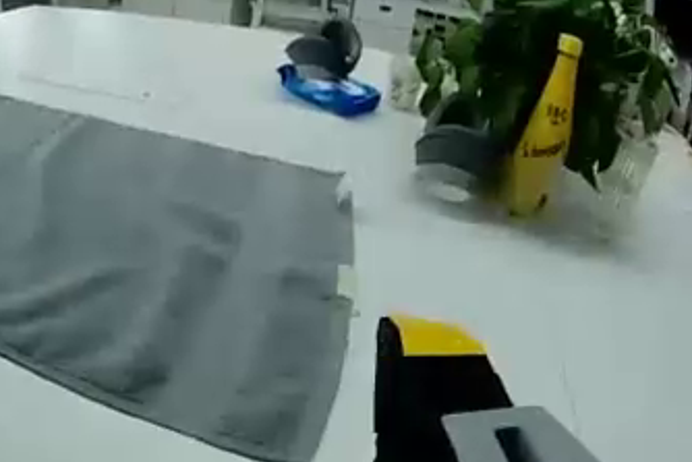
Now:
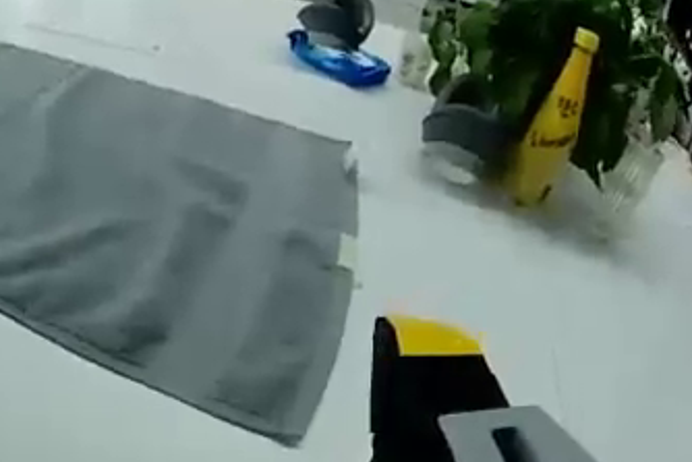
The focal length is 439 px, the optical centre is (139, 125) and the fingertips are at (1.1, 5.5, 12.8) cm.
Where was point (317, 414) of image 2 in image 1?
[321, 445]
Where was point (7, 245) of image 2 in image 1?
[5, 298]
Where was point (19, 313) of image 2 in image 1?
[25, 358]
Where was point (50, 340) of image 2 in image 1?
[55, 383]
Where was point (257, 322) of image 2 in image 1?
[257, 359]
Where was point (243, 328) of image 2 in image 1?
[242, 365]
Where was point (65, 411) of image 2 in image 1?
[71, 450]
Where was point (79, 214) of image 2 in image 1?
[75, 264]
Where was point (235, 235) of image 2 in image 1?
[231, 276]
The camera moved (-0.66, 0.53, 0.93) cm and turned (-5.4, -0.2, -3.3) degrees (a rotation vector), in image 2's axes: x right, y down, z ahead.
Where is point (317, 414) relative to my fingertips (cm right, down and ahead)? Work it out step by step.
Match in image 1: (321, 445)
Lens distortion: large, but it mostly cancels out here
Without the rotation = (321, 445) rotated by (5.4, 0.2, 3.3) degrees = (295, 395)
Disparity in x = 295 − 317 = -22 px
Pixels from centre = 295 − 139 = 156 px
Depth = (focal length × move right − pixels from centre × move ahead) / disparity = (439 × (-0.66) − 156 × 0.93) / (-22) = (-289.74 − 145.08) / (-22) = -434.82 / (-22) = 19.8 cm
Right of the camera ≈ 10.3 cm
Down from the camera ≈ 16.7 cm
Offset = (right, down, depth) − fingertips = (10.3, 16.7, 19.8) − (1.1, 5.5, 12.8) = (9.2, 11.2, 7.0) cm
Between the fingers? no
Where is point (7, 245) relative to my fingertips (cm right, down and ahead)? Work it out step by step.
Match in image 1: (5, 298)
Lens distortion: too large to triangulate
Depth ≈ 28.5 cm
Right of the camera ≈ -9.1 cm
Down from the camera ≈ 8.3 cm
Offset = (right, down, depth) − fingertips = (-9.1, 8.3, 28.5) − (1.1, 5.5, 12.8) = (-10.2, 2.8, 15.7) cm
Between the fingers? no
